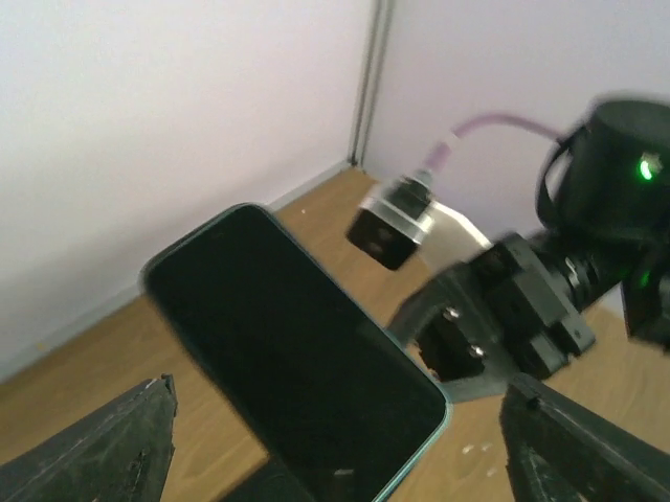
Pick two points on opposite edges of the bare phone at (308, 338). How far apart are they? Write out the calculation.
True span ~ 7.0 cm
Endpoints: (236, 409), (351, 298)
Span in pixels = sqrt((351 - 236)**2 + (409 - 298)**2) = 160 px
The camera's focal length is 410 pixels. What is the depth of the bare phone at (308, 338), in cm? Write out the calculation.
Distance from the camera = focal length * true span / span in pixels = 410 * 7.0 / 160 = 17.9 cm
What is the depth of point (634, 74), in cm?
52.4
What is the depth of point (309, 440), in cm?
16.6
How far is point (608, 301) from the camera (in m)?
0.64
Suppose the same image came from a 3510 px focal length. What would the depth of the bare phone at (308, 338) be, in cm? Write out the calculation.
Distance from the camera = focal length * true span / span in pixels = 3510 * 7.0 / 160 = 153.6 cm
